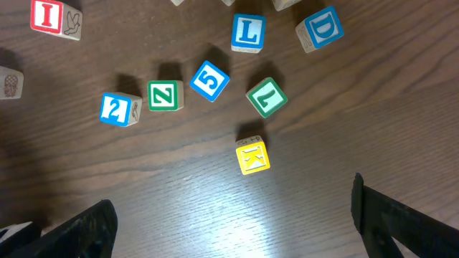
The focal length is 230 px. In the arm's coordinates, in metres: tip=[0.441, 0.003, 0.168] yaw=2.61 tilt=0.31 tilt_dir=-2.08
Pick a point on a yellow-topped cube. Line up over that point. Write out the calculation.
Yellow-topped cube: pixel (251, 150)
Where the gripper would land: (228, 139)
Offset right in the image ≈ 0.024 m
Offset up in the image ≈ -0.007 m
Image right, in the arm's axes = (cos(yaw), sin(yaw)) = (cos(2.61), sin(2.61)) = (-0.862, 0.507)
Image up, in the arm's axes = (-sin(yaw), cos(yaw)) = (-0.507, -0.862)
Move = offset right × image right + offset up × image up = 0.024 × (-0.862, 0.507) + (-0.007) × (-0.507, -0.862) = (-0.017, 0.018) m
New position = tip + move = (0.441, 0.003) + (-0.017, 0.018) = (0.424, 0.021) m
Distance to move = √((-0.017)² + 0.018²) = 0.025 m
Already lined up (within 0.02 m)? 0.025 ≥ 0.02, so no
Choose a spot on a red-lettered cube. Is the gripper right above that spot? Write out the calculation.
Red-lettered cube: pixel (56, 18)
Where the gripper would land: (228, 139)
Offset right in the image ≈ -0.165 m
Offset up in the image ≈ 0.121 m
Image right, in the arm's axes = (cos(yaw), sin(yaw)) = (cos(2.61), sin(2.61)) = (-0.862, 0.507)
Image up, in the arm's axes = (-sin(yaw), cos(yaw)) = (-0.507, -0.862)
Move = offset right × image right + offset up × image up = -0.165 × (-0.862, 0.507) + 0.121 × (-0.507, -0.862) = (0.081, -0.188) m
New position = tip + move = (0.441, 0.003) + (0.081, -0.188) = (0.522, -0.185) m
Distance to move = √(0.081² + (-0.188)²) = 0.205 m
Lined up (within 0.02 m)? 0.205 ≥ 0.02, so no
